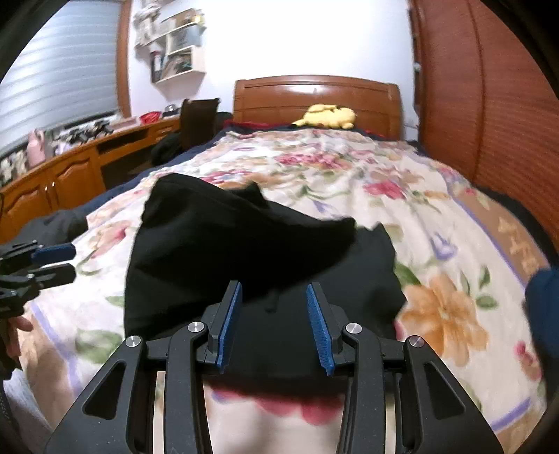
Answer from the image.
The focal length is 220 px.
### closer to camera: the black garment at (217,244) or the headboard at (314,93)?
Pretty sure it's the black garment.

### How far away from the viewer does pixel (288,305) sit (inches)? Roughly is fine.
That's 7 in.

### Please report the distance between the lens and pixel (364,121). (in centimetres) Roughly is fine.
Roughly 149 cm from the viewpoint.

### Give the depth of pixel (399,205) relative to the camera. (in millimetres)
Depth: 450 mm.

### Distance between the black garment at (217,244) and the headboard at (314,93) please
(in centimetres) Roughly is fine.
Approximately 183 cm.

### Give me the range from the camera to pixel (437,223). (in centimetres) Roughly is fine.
It's roughly 39 cm from the lens.

